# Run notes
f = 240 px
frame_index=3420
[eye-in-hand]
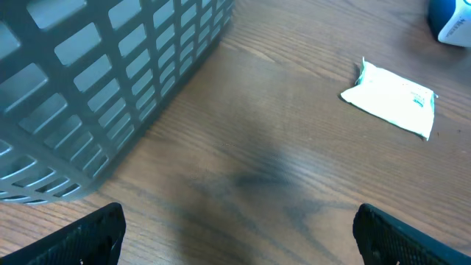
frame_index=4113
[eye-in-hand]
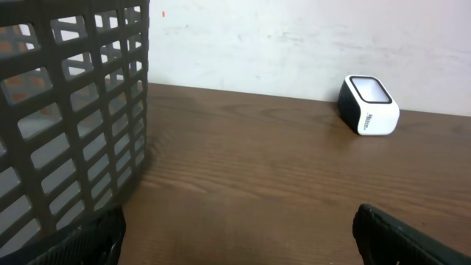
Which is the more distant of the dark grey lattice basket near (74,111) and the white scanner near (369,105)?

The white scanner, it's more distant.

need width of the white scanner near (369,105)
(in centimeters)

12 cm or so.

